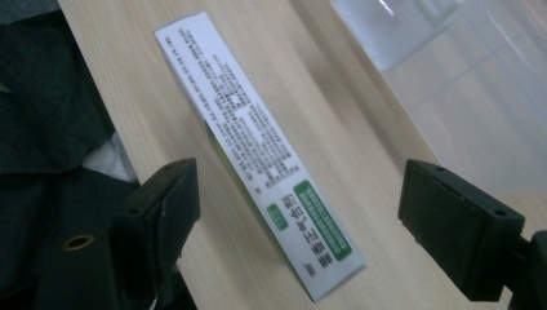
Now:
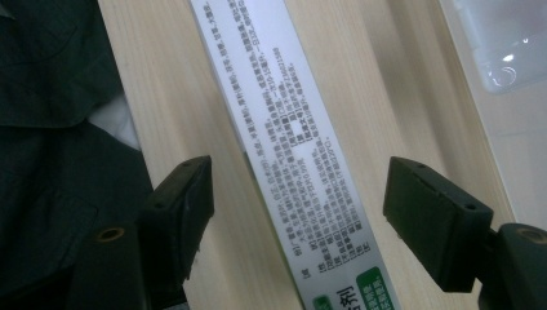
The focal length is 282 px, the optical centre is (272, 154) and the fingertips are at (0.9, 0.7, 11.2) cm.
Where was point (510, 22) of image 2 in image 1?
[381, 26]
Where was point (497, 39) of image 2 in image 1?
[377, 37]
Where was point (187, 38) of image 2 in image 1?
[159, 78]
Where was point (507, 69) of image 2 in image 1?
[390, 55]
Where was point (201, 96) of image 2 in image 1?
[176, 118]
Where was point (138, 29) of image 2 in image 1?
[120, 78]
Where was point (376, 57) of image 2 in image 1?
[307, 68]
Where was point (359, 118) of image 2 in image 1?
[303, 114]
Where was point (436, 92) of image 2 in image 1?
[360, 87]
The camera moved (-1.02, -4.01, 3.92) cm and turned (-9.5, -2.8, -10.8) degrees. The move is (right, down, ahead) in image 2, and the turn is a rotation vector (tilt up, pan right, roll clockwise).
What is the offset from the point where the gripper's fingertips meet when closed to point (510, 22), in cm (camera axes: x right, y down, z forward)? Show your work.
Same point in image 1: (381, 26)
Lens distortion: small
Corrected for the turn = (381, 26) rotated by (9.5, 2.8, 10.8) degrees = (438, -11)
Shift in x = 438 - 510 = -72 px
Pixels from centre = 438 - 272 = 166 px
Depth = (focal length · move right - pixels from centre · move ahead) / shift = (282 · (-1.02) - 166 · 3.92) / (-72) = (-287.64 - 650.72) / (-72) = -938.36 / (-72) = 13.0 cm
Right of the camera ≈ 11.1 cm
Down from the camera ≈ -6.2 cm
From the fingertips = (right, down, depth) - fingertips = (11.1, -6.2, 13.0) - (0.9, 0.7, 11.2) = (10.2, -6.9, 1.8) cm
Is that point where the fingertips would close? no
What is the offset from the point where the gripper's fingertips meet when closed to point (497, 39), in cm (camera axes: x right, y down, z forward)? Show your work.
Same point in image 1: (377, 37)
Lens distortion: small
Corrected for the turn = (377, 37) rotated by (9.5, 2.8, 10.8) degrees = (430, 1)
Shift in x = 430 - 497 = -67 px
Pixels from centre = 430 - 272 = 158 px
Depth = (focal length · move right - pixels from centre · move ahead) / shift = (282 · (-1.02) - 158 · 3.92) / (-67) = (-287.64 - 619.36) / (-67) = -907 / (-67) = 13.5 cm
Right of the camera ≈ 10.9 cm
Down from the camera ≈ -5.6 cm
From the fingertips = (right, down, depth) - fingertips = (10.9, -5.6, 13.5) - (0.9, 0.7, 11.2) = (10.0, -6.3, 2.3) cm
Is that point where the fingertips would close? no
